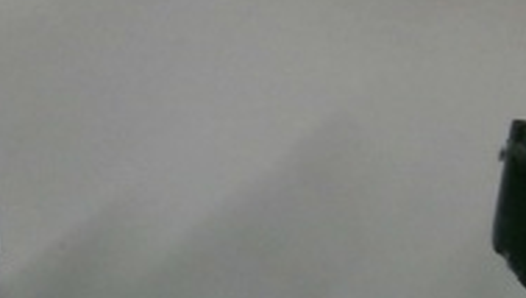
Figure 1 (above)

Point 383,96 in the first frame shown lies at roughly sixteen centimetres from the camera.
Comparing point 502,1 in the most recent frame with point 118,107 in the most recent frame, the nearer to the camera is point 118,107 in the most recent frame.
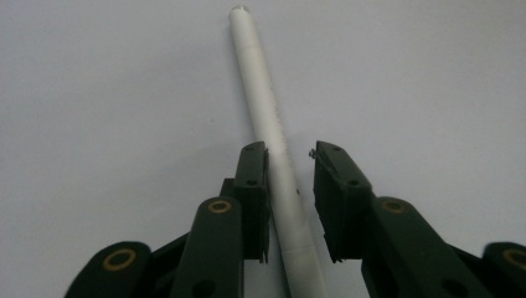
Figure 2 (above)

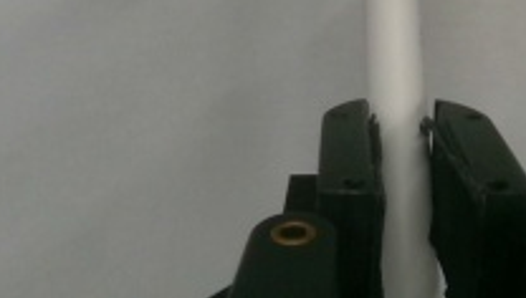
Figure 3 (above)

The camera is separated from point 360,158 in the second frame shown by twelve centimetres.
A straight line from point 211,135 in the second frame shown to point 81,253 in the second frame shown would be seven centimetres long.
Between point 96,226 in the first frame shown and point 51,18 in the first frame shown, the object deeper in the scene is point 51,18 in the first frame shown.
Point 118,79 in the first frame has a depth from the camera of fifteen centimetres.
